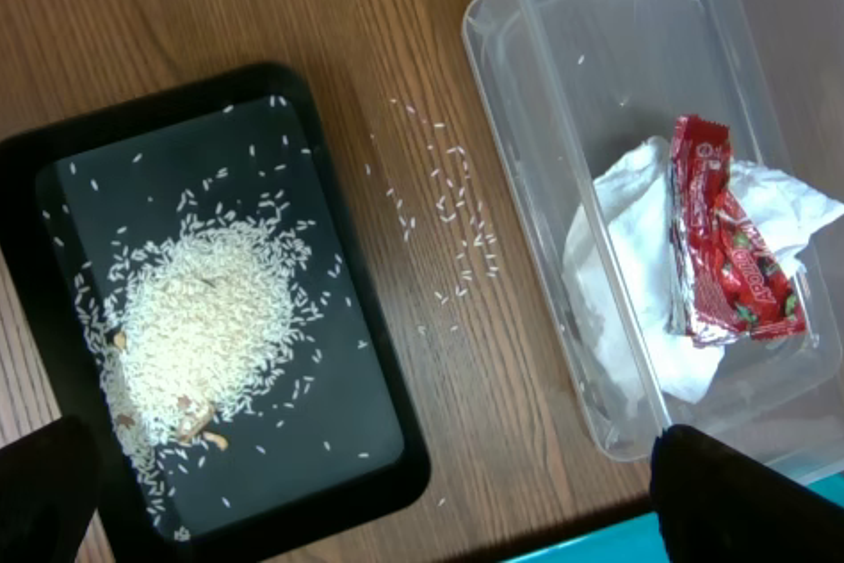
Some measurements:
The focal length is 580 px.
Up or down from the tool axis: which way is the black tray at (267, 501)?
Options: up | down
down
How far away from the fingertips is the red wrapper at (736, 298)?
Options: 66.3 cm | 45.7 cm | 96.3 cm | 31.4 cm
31.4 cm
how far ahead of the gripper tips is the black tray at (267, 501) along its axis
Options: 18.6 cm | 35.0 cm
18.6 cm
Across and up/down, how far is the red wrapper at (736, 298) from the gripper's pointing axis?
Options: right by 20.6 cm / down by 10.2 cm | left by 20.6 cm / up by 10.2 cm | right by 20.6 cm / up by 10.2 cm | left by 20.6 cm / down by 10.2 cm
right by 20.6 cm / down by 10.2 cm
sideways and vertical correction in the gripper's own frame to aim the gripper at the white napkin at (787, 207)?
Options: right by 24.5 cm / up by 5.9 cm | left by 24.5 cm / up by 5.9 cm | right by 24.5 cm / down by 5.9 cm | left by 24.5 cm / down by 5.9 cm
right by 24.5 cm / down by 5.9 cm
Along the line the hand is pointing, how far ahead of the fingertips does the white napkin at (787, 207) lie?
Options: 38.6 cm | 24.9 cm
24.9 cm
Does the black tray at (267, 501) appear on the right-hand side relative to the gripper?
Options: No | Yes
No
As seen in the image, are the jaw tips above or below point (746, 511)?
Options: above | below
above
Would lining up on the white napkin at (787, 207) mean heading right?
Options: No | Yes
Yes
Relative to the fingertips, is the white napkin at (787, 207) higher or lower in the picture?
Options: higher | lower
higher
